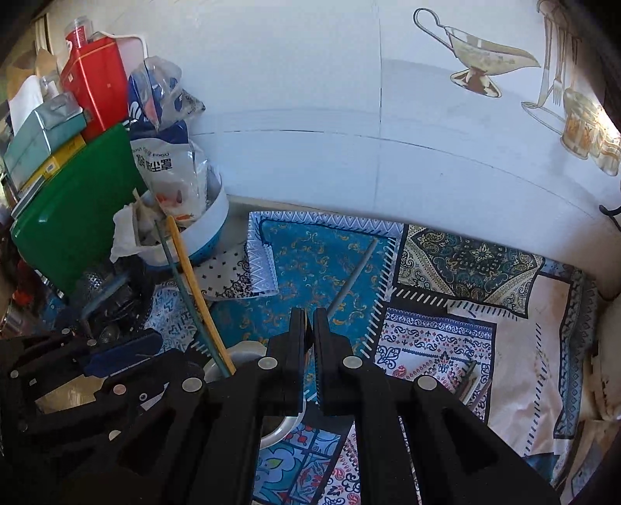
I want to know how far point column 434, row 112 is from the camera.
185 mm
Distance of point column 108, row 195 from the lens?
303 mm
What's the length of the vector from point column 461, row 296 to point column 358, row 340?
166 mm
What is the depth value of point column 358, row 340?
274 mm
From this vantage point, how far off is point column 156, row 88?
169 mm
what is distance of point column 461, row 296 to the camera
286 mm
